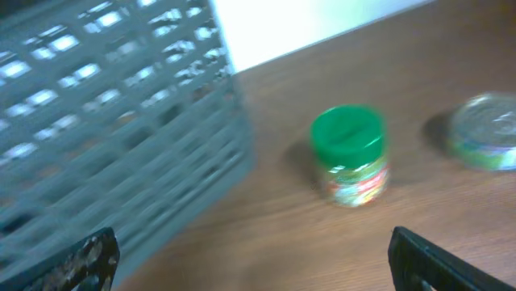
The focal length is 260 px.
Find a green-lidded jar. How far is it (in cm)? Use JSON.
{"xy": [348, 128], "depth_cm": 23.9}
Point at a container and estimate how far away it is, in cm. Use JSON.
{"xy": [482, 124], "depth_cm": 25.3}
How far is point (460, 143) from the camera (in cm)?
25.7
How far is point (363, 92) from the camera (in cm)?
40.0
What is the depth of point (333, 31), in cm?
58.1
